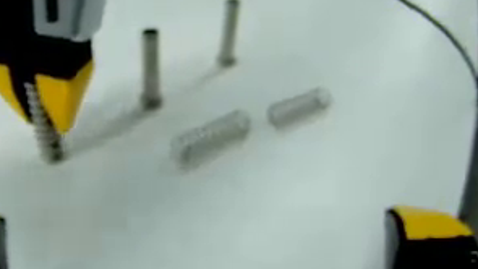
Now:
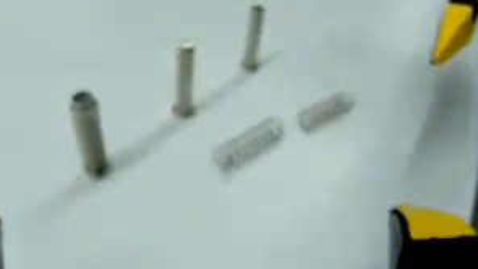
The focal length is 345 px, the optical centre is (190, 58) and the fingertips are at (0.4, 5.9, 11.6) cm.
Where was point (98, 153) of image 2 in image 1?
[54, 137]
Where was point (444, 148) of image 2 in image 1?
[431, 150]
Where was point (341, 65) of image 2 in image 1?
[323, 64]
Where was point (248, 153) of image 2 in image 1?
[212, 145]
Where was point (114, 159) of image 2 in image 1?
[73, 146]
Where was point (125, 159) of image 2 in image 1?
[84, 147]
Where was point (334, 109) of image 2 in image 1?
[310, 105]
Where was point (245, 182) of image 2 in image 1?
[209, 175]
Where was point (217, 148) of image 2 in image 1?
[179, 139]
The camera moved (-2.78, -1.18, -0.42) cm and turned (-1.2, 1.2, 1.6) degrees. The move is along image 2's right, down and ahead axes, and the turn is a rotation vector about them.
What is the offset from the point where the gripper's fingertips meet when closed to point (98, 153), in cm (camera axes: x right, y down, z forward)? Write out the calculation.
Match in image 1: (54, 137)
Lens distortion: too large to triangulate
Estimated depth ~ 19.0 cm
Right of the camera ~ -5.4 cm
Down from the camera ~ 5.5 cm
From the fingertips = (right, down, depth) - fingertips = (-5.4, 5.5, 19.0) - (0.4, 5.9, 11.6) = (-5.8, -0.4, 7.4) cm
Would closing now pinch that exact spot? no
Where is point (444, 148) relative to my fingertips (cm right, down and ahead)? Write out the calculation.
Match in image 1: (431, 150)
Lens distortion: too large to triangulate
Estimated depth ~ 21.6 cm
Right of the camera ~ 20.5 cm
Down from the camera ~ 7.2 cm
From the fingertips = (right, down, depth) - fingertips = (20.5, 7.2, 21.6) - (0.4, 5.9, 11.6) = (20.1, 1.3, 10.0) cm
Would closing now pinch that exact spot? no
